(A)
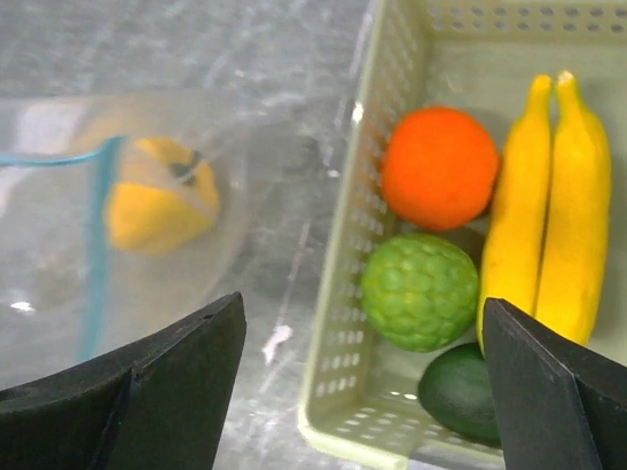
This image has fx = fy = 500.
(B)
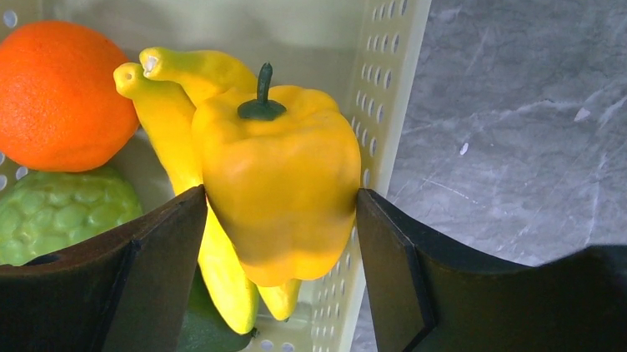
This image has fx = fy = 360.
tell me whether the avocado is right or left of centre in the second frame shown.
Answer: left
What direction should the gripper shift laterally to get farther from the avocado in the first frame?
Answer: left
